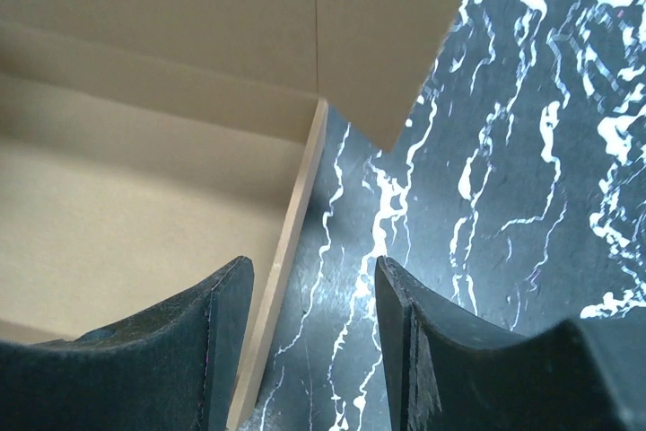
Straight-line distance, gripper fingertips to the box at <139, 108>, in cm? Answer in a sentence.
The fingertips are 21.2cm from the box at <139, 108>.
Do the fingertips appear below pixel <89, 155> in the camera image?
Yes.
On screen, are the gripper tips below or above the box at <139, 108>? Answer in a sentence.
The gripper tips appear below the box at <139, 108> in the photo.
